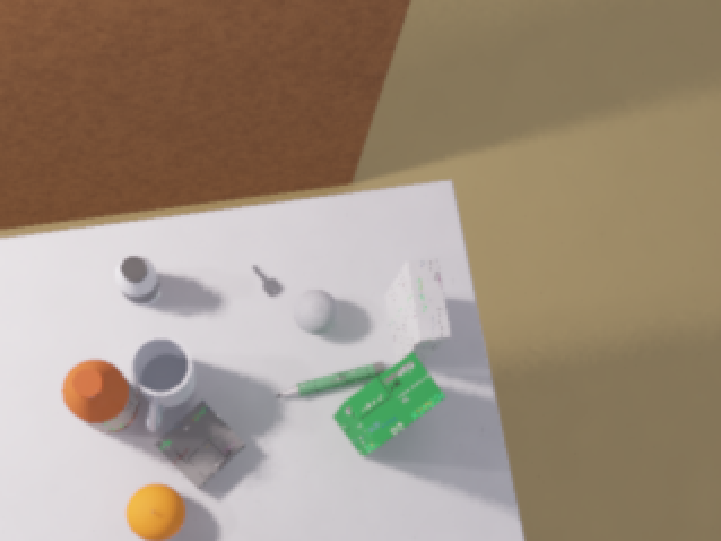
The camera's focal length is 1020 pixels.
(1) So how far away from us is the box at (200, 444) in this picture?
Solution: about 1.21 meters
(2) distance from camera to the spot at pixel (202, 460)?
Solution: about 1.21 meters
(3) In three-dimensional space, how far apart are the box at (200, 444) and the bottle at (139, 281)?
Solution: about 0.20 meters
